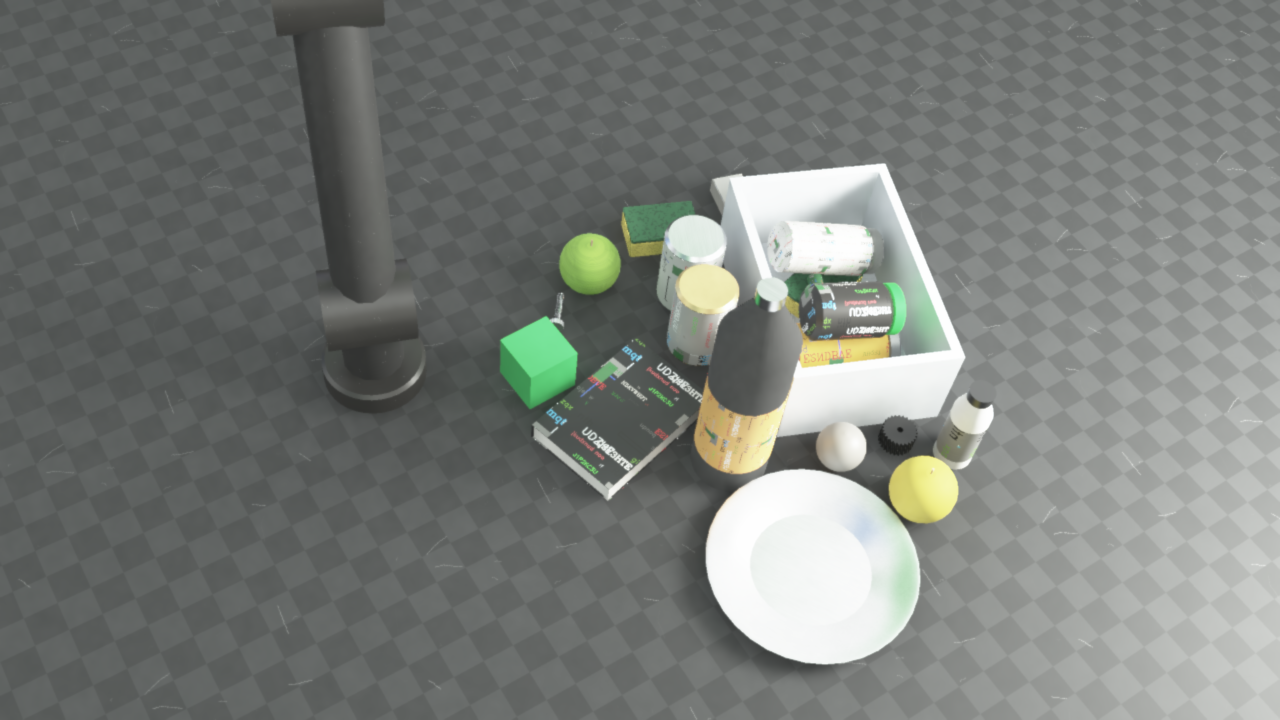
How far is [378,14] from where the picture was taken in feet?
4.081

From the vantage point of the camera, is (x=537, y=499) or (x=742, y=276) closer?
(x=537, y=499)

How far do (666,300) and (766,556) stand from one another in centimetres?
35.6

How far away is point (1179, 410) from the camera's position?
1673 millimetres

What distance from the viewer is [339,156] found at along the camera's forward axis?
1335 millimetres

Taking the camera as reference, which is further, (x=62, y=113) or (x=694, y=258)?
(x=62, y=113)

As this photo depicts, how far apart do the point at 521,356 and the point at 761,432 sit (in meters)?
0.294

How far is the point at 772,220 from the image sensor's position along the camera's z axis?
5.700ft

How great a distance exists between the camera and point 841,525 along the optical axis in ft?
5.032

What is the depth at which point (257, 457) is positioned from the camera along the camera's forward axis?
1.526m

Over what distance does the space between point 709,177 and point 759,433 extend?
0.497 m

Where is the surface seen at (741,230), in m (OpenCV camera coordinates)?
(0.122, -0.155, 1.648)

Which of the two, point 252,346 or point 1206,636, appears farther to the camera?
point 252,346

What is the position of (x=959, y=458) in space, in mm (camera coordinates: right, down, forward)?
(367, 113, 1576)

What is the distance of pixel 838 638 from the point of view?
4.742 feet

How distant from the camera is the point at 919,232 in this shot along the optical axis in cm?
180.9

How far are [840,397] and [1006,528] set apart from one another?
239mm
